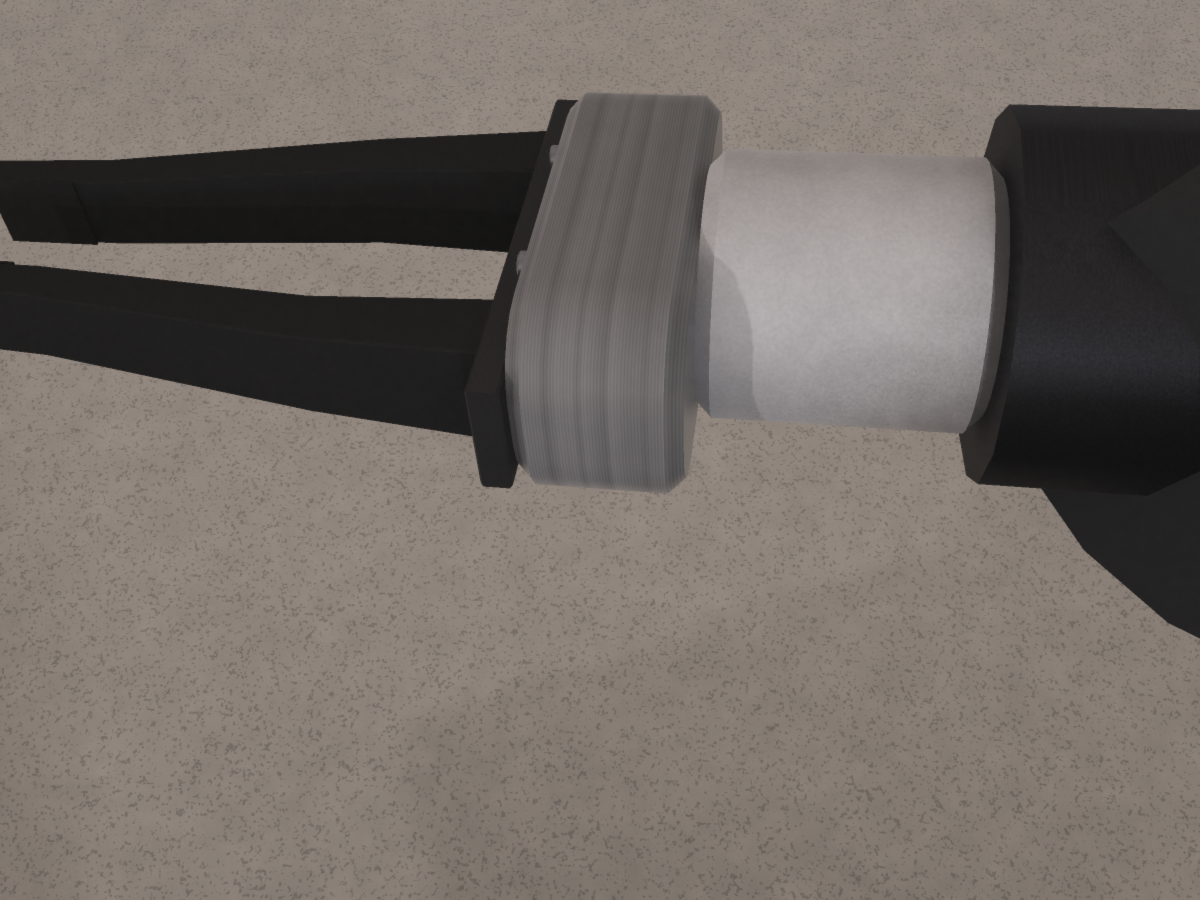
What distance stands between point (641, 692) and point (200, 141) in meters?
1.17

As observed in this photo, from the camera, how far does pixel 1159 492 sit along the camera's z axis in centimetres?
22.8

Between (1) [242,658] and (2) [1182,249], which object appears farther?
(1) [242,658]

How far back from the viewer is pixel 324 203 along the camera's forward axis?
270 mm

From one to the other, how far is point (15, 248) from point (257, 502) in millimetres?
621

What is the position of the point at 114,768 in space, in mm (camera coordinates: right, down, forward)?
(-551, 361, 1439)

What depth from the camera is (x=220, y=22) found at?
7.194ft

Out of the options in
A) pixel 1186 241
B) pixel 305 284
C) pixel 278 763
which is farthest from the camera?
pixel 305 284

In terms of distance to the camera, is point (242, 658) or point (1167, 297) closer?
point (1167, 297)

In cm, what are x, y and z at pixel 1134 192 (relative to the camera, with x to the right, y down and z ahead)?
(8.7, -4.2, 20.5)

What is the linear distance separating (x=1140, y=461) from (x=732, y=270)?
77 millimetres

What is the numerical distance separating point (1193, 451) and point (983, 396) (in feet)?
0.12

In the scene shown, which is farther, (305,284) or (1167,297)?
(305,284)

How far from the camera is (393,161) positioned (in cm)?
26.5

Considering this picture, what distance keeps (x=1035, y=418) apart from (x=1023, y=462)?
0.038 ft

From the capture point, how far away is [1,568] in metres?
1.58

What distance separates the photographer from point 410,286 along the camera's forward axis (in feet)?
6.07

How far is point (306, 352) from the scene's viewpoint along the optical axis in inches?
9.06

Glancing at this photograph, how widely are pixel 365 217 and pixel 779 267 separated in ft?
0.33

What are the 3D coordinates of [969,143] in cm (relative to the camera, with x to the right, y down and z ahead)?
(58.8, -48.8, 201.7)

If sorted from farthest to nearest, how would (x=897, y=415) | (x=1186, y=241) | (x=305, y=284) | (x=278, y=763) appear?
1. (x=305, y=284)
2. (x=278, y=763)
3. (x=897, y=415)
4. (x=1186, y=241)

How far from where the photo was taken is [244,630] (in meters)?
1.54

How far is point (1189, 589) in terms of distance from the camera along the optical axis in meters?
0.23
